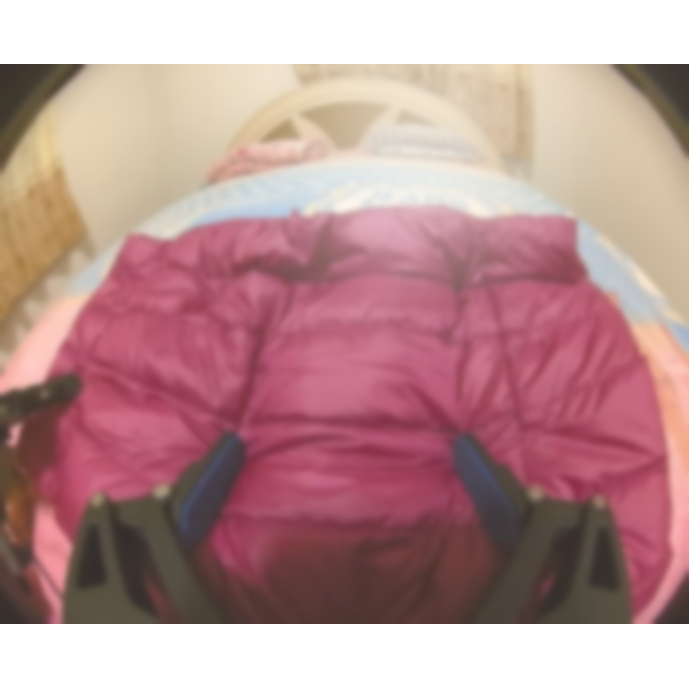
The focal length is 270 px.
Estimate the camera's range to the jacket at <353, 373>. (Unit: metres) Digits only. 0.114
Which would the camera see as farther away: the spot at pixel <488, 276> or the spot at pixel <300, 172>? spot at pixel <300, 172>
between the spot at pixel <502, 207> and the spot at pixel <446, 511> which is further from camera spot at pixel <502, 207>
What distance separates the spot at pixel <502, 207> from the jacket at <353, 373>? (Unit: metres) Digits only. 0.439
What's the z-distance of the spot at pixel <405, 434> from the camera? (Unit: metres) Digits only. 0.098
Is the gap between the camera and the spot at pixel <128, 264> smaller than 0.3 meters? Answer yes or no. Yes
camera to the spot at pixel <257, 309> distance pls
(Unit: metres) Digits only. 0.142
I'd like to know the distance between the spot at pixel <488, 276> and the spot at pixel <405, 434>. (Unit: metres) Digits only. 0.119
